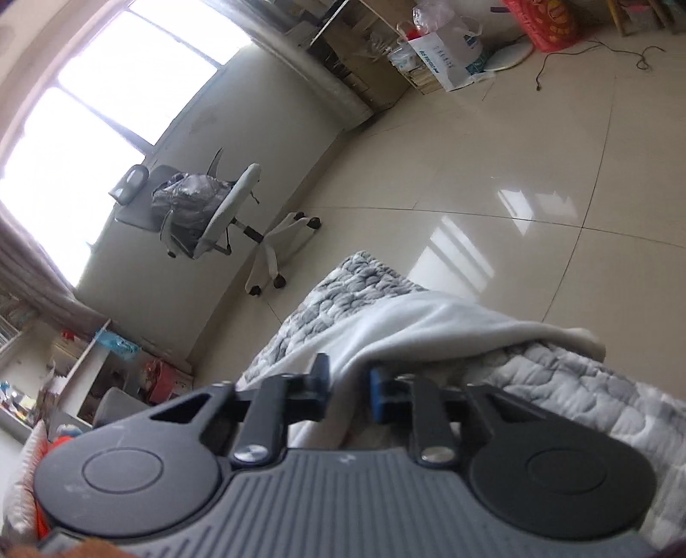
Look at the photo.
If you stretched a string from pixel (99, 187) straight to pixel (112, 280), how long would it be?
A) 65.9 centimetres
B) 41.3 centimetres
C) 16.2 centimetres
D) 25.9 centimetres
A
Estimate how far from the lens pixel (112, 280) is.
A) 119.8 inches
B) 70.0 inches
B
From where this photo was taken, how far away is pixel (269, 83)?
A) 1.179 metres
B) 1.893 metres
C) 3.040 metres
B
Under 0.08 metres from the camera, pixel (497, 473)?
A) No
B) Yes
B
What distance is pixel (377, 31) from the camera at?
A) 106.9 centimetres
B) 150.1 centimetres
B
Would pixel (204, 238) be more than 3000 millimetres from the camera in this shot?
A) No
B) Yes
A
